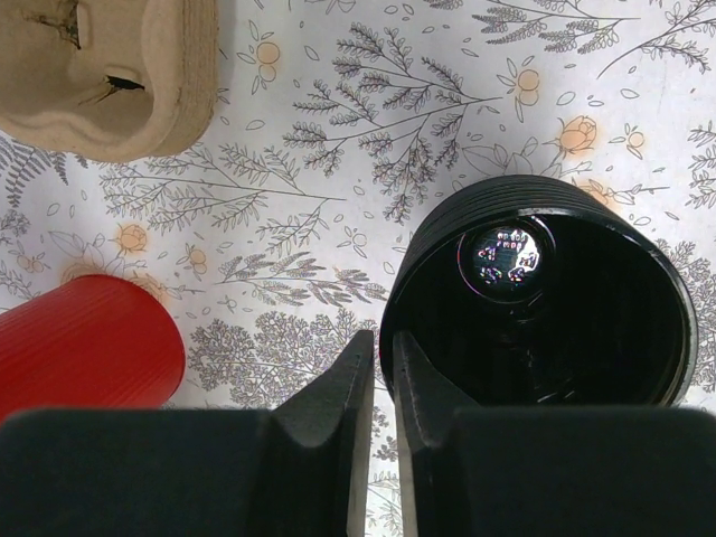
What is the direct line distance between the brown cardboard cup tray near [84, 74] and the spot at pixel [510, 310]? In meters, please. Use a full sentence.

The brown cardboard cup tray near [84, 74] and the spot at pixel [510, 310] sit about 0.242 meters from each other.

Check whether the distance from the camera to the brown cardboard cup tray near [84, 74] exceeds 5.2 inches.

Yes

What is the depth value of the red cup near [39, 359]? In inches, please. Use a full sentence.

The distance between the lens and the red cup near [39, 359] is 9.8 inches.

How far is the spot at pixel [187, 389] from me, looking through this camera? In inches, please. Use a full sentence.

The camera sees the spot at pixel [187, 389] at a depth of 13.8 inches.

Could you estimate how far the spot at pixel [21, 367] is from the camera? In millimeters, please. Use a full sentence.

The spot at pixel [21, 367] sits 240 millimeters from the camera.

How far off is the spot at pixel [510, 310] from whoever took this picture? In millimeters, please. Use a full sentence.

The range from the camera to the spot at pixel [510, 310] is 230 millimeters.

